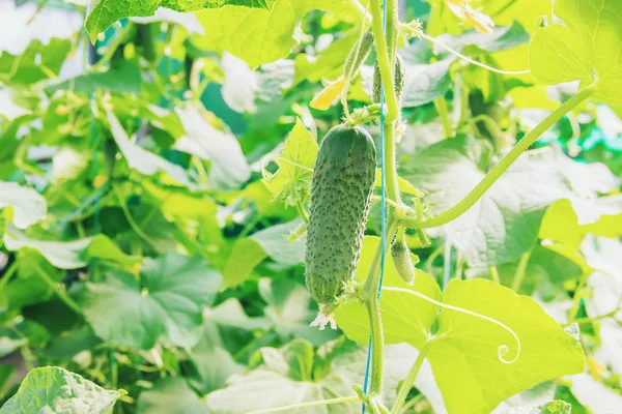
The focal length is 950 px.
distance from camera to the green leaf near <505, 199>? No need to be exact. around 779mm
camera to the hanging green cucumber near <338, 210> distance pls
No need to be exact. around 556mm
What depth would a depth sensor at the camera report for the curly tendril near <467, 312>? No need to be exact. around 639mm
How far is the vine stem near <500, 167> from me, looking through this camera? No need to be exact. around 595mm
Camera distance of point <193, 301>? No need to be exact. around 984mm
